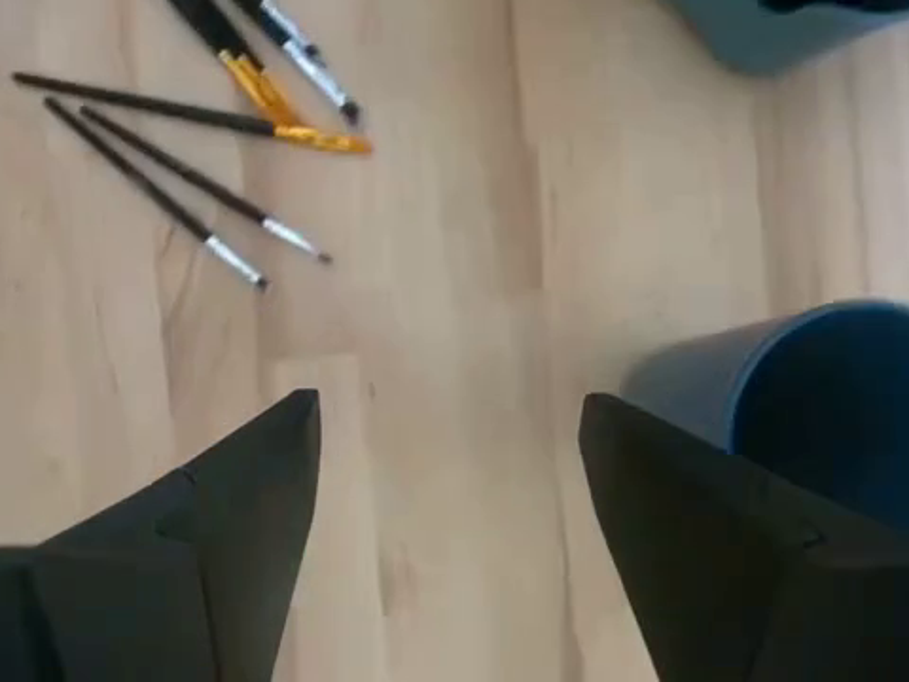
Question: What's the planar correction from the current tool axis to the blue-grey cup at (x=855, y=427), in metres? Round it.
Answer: The in-plane displacement from the gripper axis to the blue-grey cup at (x=855, y=427) amounts to 0.15 m to the right and 0.05 m down.

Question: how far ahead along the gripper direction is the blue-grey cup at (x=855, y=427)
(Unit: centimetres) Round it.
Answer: Moving straight along its axis, the tool tip reaches the level of the blue-grey cup at (x=855, y=427) after 10 cm.

